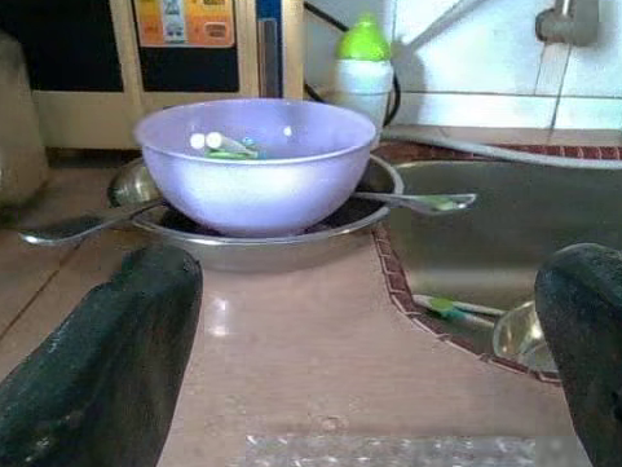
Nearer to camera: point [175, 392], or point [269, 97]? Point [175, 392]
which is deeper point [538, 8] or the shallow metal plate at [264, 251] Point [538, 8]
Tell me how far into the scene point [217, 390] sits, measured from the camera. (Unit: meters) 0.211 meters
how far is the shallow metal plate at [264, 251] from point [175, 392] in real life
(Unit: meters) 0.176 meters
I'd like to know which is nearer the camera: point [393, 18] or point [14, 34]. Point [14, 34]
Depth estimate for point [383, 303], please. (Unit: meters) 0.266 meters
